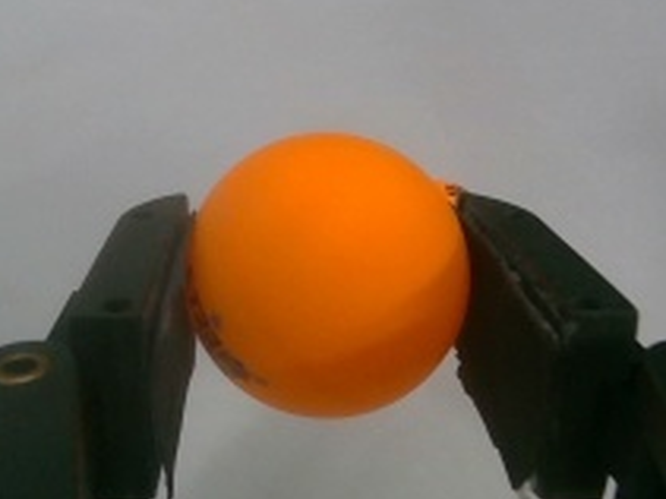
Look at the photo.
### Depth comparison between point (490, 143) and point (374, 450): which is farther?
point (490, 143)

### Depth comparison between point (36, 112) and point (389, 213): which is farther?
point (36, 112)

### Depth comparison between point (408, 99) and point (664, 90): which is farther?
point (664, 90)

